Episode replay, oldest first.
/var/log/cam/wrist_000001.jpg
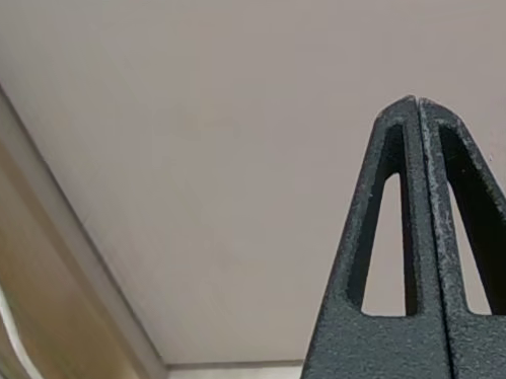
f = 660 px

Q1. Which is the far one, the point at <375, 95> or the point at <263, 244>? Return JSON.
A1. {"value": "point at <263, 244>"}

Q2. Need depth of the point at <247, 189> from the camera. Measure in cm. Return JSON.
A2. {"value_cm": 59.9}

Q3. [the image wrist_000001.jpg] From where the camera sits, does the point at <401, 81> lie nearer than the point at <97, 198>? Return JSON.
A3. {"value": true}

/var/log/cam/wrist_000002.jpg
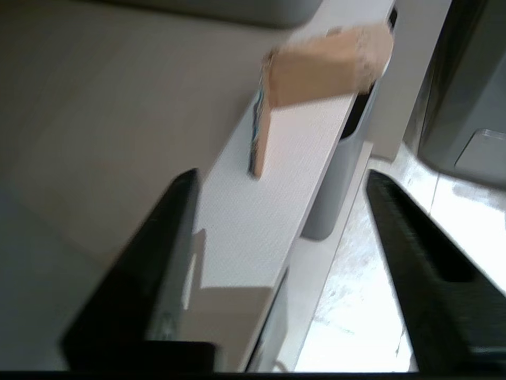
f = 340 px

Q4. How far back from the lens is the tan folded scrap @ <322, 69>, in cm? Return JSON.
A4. {"value_cm": 20.0}

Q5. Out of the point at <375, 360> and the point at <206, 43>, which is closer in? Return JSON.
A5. {"value": "point at <206, 43>"}

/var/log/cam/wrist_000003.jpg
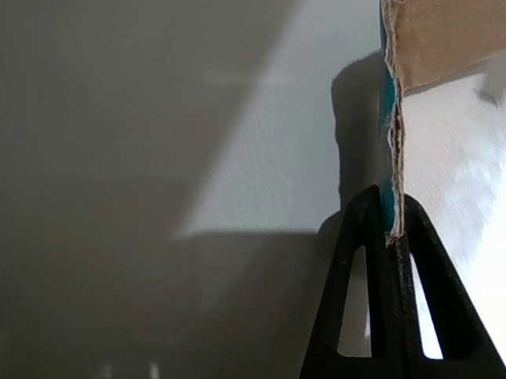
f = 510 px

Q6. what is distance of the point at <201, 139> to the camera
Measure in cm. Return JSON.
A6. {"value_cm": 20.7}

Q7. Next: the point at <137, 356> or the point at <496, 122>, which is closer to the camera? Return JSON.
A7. {"value": "point at <137, 356>"}

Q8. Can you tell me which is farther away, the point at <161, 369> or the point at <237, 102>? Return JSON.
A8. {"value": "point at <237, 102>"}

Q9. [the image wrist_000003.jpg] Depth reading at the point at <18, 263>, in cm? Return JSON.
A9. {"value_cm": 19.6}

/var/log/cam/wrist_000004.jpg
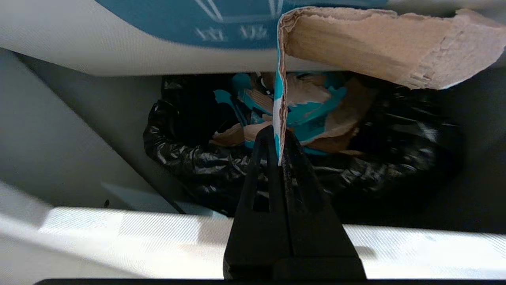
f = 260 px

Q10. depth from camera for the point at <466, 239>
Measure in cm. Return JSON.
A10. {"value_cm": 13.6}

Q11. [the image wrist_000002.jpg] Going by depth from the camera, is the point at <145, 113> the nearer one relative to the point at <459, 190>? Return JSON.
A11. {"value": true}

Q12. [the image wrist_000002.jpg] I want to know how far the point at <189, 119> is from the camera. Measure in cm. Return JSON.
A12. {"value_cm": 24.0}

